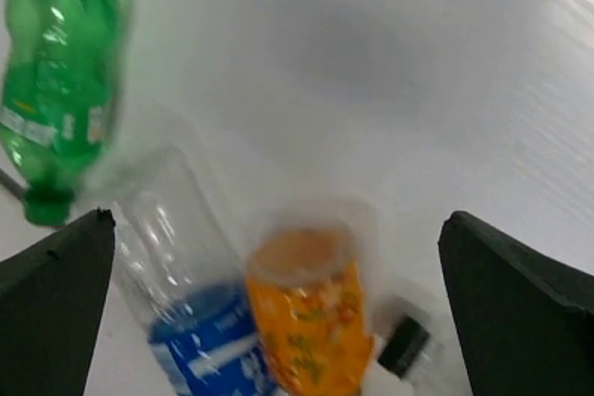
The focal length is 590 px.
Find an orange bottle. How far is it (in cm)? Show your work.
Position in the image: (303, 286)
Endpoints: (262, 342), (364, 324)
Apparent size = √((364 - 262)² + (342 - 324)²) = 104 px
Physical size ≈ 5.8 cm
Distance from the camera = focal length · physical size / apparent size = 590 · 5.8 / 104 = 32.9 cm
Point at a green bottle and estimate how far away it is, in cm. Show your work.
Position in the image: (64, 17)
Endpoints: (4, 91), (116, 105)
Apparent size = √((116 - 4)² + (105 - 91)²) = 113 px
Physical size ≈ 6.5 cm
Distance from the camera = focal length · physical size / apparent size = 590 · 6.5 / 113 = 33.9 cm
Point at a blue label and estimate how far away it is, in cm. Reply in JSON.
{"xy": [211, 360], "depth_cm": 33.7}
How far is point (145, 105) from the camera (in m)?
0.369
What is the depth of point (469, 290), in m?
0.126
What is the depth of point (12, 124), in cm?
34.2
